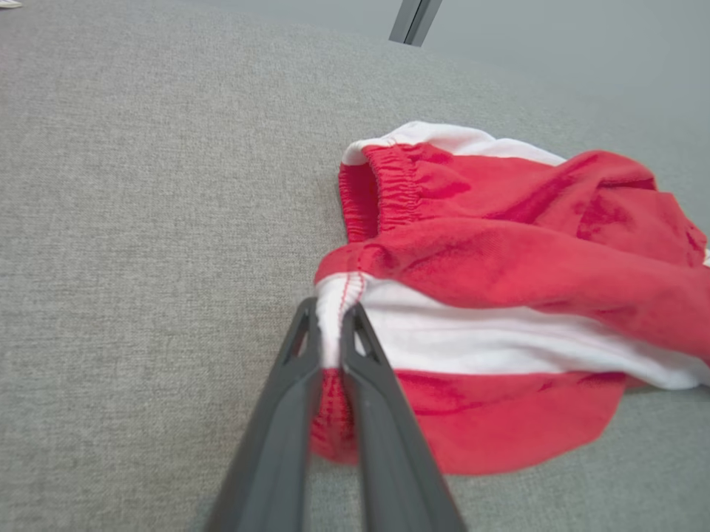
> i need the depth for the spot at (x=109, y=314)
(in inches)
5.1
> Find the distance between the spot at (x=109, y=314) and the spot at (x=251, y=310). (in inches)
2.0
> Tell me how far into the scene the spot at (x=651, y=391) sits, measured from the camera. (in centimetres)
19.0
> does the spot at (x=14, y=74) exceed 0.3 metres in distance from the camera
no
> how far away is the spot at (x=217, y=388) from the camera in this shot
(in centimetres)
12.7
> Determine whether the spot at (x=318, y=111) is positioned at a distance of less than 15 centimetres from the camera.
no
